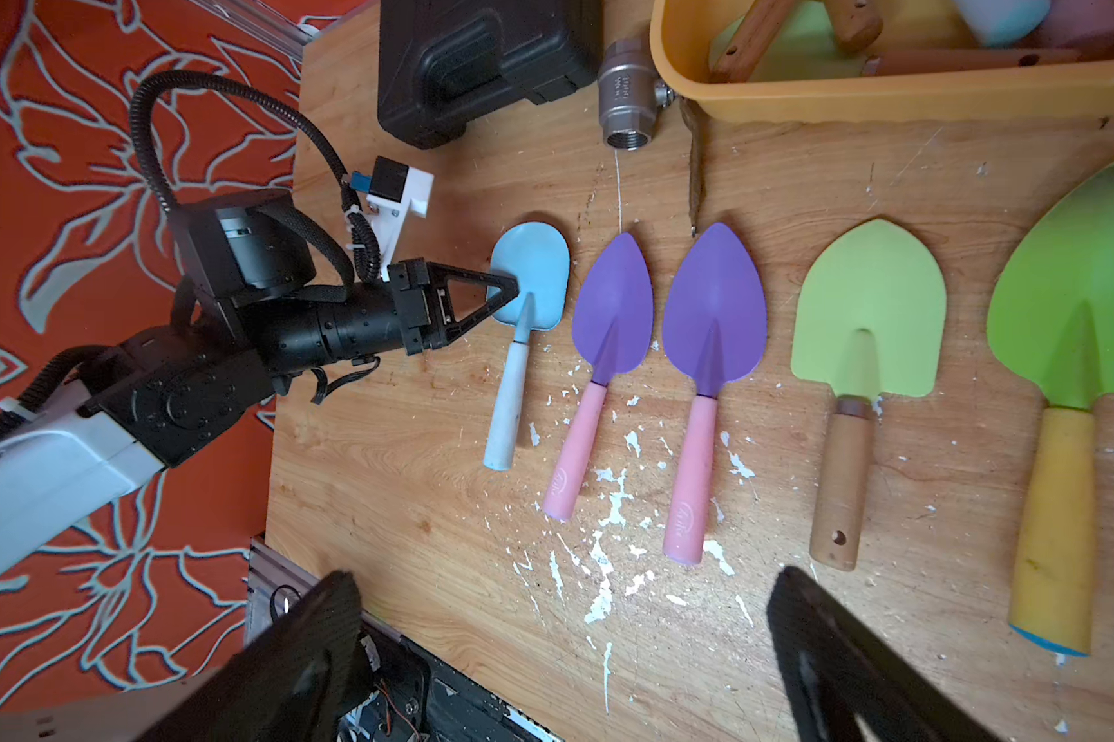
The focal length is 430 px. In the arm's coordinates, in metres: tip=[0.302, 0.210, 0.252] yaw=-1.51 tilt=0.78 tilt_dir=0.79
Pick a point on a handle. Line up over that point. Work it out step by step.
Handle: at (757, 26)
Going straight down, the gripper lands at: (762, 456)
Error right in the picture: about 0.013 m
Error up in the picture: about 0.254 m
Picture right, in the arm's axes = (cos(yaw), sin(yaw)) = (cos(-1.51), sin(-1.51)) = (0.061, -0.998)
Picture up, in the arm's axes = (-sin(yaw), cos(yaw)) = (0.998, 0.061)
Move = error right * picture right + error up * picture up = 0.013 * (0.061, -0.998) + 0.254 * (0.998, 0.061) = (0.254, 0.003) m
Target = tip + move = (0.302, 0.210) + (0.254, 0.003) = (0.556, 0.213) m
Length of the move = sqrt(0.254^2 + 0.003^2) = 0.254 m
Lined up to begin with (within 0.02 m)? 0.254 >= 0.02, so no
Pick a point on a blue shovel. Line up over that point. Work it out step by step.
Blue shovel: at (535, 270)
Going straight down, the gripper lands at: (762, 456)
Error right in the picture: about -0.184 m
Error up in the picture: about 0.142 m
Picture right, in the arm's axes = (cos(yaw), sin(yaw)) = (cos(-1.51), sin(-1.51)) = (0.061, -0.998)
Picture up, in the arm's axes = (-sin(yaw), cos(yaw)) = (0.998, 0.061)
Move = error right * picture right + error up * picture up = -0.184 * (0.061, -0.998) + 0.142 * (0.998, 0.061) = (0.130, 0.192) m
Target = tip + move = (0.302, 0.210) + (0.130, 0.192) = (0.432, 0.402) m
Length of the move = sqrt(0.130^2 + 0.192^2) = 0.232 m
Lined up to begin with (within 0.02 m)? 0.232 >= 0.02, so no
